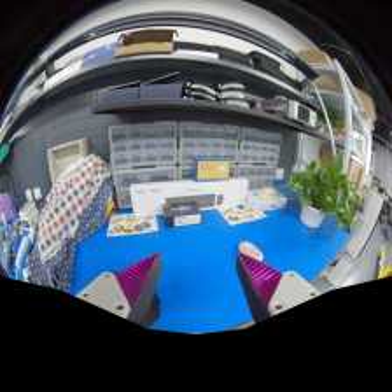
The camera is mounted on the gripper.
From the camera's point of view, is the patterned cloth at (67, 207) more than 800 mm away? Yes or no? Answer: No.
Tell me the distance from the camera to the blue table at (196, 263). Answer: ~436 mm.
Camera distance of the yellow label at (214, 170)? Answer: ~639 mm.
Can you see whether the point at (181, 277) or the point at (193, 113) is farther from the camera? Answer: The point at (193, 113).
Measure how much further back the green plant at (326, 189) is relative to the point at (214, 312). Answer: ~192 mm.
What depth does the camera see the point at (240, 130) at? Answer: ~653 mm.
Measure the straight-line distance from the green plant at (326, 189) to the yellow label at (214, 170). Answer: ~520 mm.
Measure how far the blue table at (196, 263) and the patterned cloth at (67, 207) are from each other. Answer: ~494 mm.
